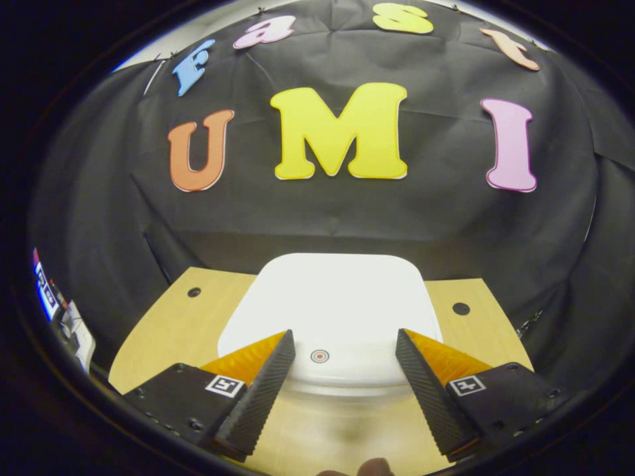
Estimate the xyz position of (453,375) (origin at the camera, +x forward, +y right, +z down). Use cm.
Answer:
(6.4, 6.2, 7.6)

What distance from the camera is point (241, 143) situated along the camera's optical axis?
52.2 cm

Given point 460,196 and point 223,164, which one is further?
point 223,164

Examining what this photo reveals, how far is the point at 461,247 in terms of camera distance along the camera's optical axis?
502 millimetres

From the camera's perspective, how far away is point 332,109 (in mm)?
435

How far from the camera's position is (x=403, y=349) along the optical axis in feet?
0.381

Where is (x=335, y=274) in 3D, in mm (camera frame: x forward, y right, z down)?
(241, 21, 47)

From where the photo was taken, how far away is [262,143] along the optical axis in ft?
1.669

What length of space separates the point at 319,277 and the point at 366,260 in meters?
0.070

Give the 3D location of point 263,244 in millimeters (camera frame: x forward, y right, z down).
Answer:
(632, -166, 21)

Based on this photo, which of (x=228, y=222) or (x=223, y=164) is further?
(x=228, y=222)

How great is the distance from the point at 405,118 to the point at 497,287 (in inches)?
27.04

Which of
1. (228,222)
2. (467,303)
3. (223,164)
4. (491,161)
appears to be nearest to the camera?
(491,161)

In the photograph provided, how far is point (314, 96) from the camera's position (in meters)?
0.427

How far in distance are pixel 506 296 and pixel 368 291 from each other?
71.0 cm

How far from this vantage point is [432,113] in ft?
1.220

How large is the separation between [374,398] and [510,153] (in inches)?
24.74

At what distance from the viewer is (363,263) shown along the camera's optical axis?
10.10 inches

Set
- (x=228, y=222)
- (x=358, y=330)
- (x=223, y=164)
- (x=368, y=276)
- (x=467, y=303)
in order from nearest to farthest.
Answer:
1. (x=358, y=330)
2. (x=368, y=276)
3. (x=467, y=303)
4. (x=223, y=164)
5. (x=228, y=222)

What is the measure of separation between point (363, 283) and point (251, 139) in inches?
20.72

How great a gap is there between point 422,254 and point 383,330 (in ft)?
1.498

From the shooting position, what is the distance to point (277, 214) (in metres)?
0.579
